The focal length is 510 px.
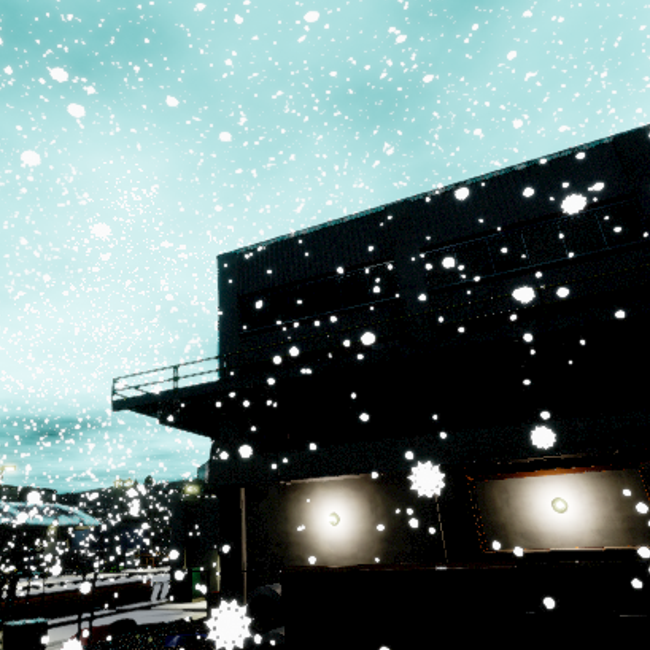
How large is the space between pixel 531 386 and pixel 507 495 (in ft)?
11.4

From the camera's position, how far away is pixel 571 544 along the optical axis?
15.7 m

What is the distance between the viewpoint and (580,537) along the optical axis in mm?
15694

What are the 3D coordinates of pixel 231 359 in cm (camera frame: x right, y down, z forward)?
(-411, 147, 2131)

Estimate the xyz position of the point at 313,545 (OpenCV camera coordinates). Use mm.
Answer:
(-526, 7621, 17954)

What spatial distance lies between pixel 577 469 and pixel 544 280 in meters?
6.16

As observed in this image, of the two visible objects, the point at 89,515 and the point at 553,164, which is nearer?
the point at 553,164

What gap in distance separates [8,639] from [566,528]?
1514 cm

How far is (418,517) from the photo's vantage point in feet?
56.4

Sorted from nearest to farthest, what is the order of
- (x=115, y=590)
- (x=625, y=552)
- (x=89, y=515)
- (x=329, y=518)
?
(x=625, y=552)
(x=329, y=518)
(x=115, y=590)
(x=89, y=515)

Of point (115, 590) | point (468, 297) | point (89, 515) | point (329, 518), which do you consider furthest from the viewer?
point (89, 515)

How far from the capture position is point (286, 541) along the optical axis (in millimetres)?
18296

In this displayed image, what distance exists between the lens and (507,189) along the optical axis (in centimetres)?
1991

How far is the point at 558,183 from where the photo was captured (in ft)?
63.5

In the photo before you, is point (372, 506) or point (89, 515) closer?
point (372, 506)

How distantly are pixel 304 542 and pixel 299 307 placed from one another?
899 cm

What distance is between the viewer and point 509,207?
19.7 meters

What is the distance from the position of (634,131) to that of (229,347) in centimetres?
1674

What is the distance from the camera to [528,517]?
53.3ft

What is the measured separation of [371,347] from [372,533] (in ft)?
21.2

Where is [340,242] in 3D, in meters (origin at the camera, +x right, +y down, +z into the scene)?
(0.52, -3.51, 21.63)

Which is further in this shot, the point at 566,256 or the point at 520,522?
the point at 566,256

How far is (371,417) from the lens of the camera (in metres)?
17.3
